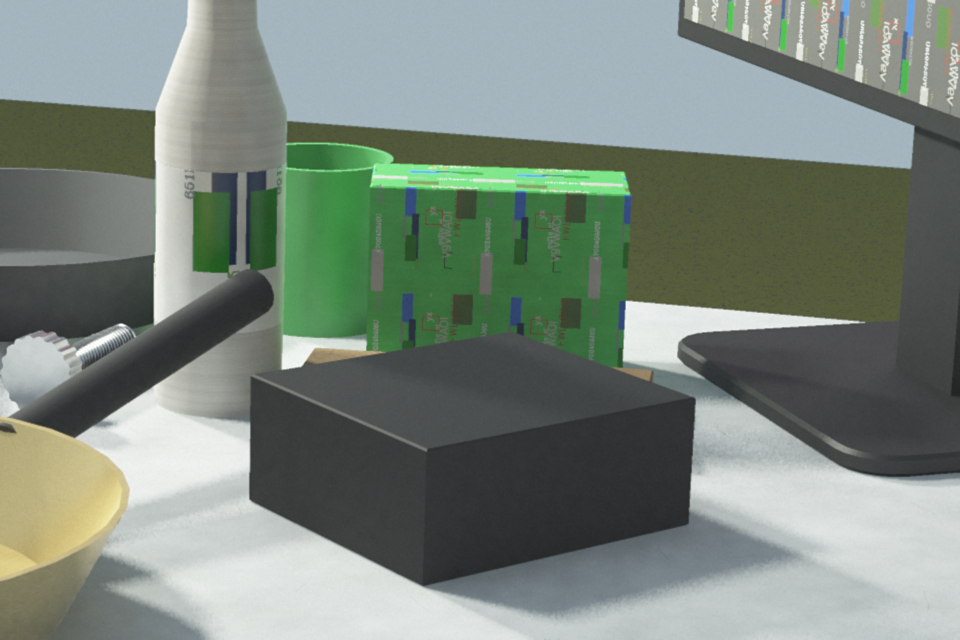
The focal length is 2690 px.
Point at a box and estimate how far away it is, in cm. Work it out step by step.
Pixel: (498, 257)
Endpoints: (369, 257), (627, 270)
Span in pixels = √((627 - 369)² + (270 - 257)²) = 258 px
Actual span ≈ 12.4 cm
Depth = focal length · actual span / span in pixels = 2690 · 12.4 / 258 = 129.3 cm
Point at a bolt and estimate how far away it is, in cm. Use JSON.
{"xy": [54, 360], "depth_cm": 122.1}
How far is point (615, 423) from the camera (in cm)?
107.8
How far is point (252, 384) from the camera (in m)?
1.112
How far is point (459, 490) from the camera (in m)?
1.035
